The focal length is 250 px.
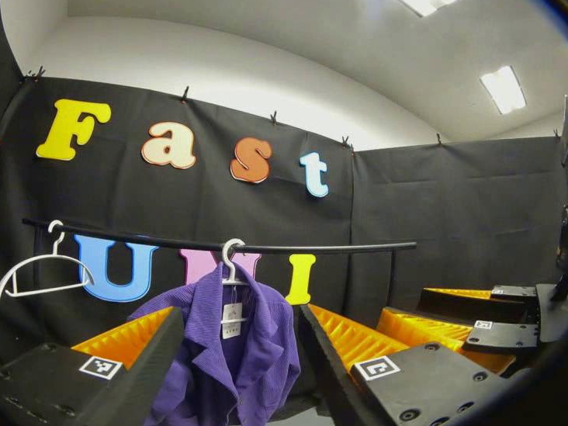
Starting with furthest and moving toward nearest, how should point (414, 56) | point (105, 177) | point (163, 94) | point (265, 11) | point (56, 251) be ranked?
1. point (414, 56)
2. point (265, 11)
3. point (163, 94)
4. point (105, 177)
5. point (56, 251)

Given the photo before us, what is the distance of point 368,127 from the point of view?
2.104 metres

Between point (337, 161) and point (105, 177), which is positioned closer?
point (105, 177)

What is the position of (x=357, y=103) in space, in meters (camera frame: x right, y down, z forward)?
(0.772, -1.192, 2.168)

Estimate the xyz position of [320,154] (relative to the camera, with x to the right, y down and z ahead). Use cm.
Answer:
(21.4, -36.8, 134.4)

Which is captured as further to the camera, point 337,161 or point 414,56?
point 414,56

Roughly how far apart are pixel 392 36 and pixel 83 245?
9.049ft

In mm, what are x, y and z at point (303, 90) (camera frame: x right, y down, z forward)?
(210, -1180, 1892)

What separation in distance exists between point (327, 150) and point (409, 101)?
6.690 ft

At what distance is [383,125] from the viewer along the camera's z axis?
7.415 ft

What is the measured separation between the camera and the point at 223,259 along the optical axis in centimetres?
42.7

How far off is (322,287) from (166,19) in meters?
2.918

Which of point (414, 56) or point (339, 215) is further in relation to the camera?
point (414, 56)

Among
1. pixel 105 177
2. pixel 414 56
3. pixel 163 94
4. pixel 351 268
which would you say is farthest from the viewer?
pixel 414 56

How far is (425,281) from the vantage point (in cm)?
105.1

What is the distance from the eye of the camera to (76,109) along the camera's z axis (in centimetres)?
71.4

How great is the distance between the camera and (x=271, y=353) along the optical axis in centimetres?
41.2

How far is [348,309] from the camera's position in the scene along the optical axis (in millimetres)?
1186

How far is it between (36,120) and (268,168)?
1.159 metres

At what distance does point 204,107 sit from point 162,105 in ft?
0.697

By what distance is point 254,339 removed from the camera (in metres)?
0.424

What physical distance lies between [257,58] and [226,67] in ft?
1.274

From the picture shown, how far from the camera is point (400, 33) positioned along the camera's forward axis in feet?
4.849
